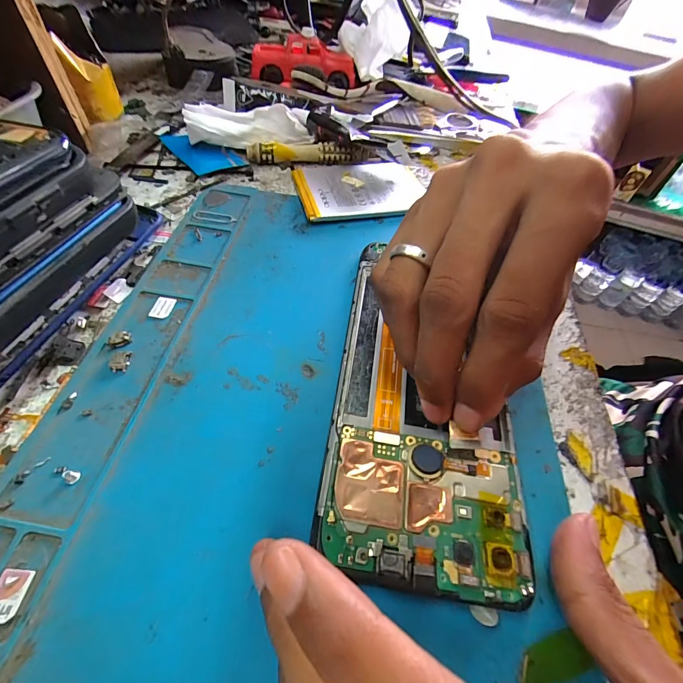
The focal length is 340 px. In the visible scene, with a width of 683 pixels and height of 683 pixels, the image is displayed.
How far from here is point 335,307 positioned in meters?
0.18

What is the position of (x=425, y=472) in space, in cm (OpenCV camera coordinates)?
(3.0, 4.6, 12.1)

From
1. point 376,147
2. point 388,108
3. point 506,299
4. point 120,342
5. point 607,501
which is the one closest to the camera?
point 506,299

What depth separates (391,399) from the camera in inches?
5.66

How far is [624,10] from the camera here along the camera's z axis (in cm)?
84.0

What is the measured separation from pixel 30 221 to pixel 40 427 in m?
0.07

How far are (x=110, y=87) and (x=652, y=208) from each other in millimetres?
1380

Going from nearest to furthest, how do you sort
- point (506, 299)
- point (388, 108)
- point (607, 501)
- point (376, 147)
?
point (506, 299), point (607, 501), point (376, 147), point (388, 108)

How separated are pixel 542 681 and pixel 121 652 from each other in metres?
0.12

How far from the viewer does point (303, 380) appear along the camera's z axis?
149mm

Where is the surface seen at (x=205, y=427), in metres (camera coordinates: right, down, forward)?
(-0.053, 0.033, 0.134)

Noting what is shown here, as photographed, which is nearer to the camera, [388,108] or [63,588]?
[63,588]

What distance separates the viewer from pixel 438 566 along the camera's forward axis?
10.8 cm

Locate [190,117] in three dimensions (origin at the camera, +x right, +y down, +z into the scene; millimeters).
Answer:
(-102, -152, 234)

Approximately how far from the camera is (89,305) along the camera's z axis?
16.3 cm

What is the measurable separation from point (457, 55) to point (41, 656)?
548 millimetres

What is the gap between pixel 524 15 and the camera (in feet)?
2.70

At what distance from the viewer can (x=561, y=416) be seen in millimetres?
150

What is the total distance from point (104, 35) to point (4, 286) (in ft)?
1.67

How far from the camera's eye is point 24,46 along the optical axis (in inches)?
7.24

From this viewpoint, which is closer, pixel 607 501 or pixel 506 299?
pixel 506 299

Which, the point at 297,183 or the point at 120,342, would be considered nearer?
the point at 120,342

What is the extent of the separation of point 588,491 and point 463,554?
61mm
